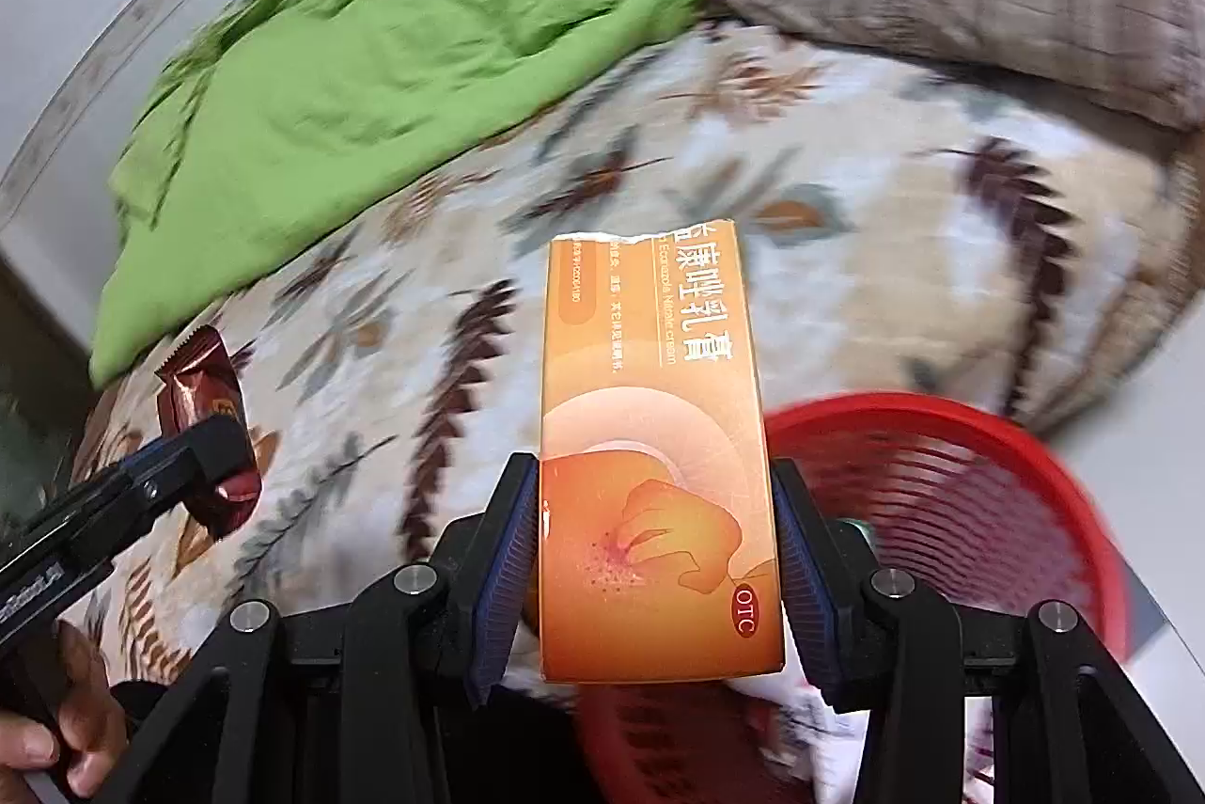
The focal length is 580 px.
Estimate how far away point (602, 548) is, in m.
0.103
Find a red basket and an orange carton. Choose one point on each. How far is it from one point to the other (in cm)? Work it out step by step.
Red basket: at (964, 503), depth ≈ 23.3 cm
Orange carton: at (656, 508), depth ≈ 10.5 cm
Gap across the image ≈ 15.6 cm
Depth gap = 23.3 − 10.5 = 12.8 cm
Total distance = √(gap across the image² + depth gap²) = √(15.6² + 12.8²) = 20.2 cm
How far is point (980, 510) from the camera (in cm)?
22.6
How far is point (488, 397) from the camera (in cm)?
33.7
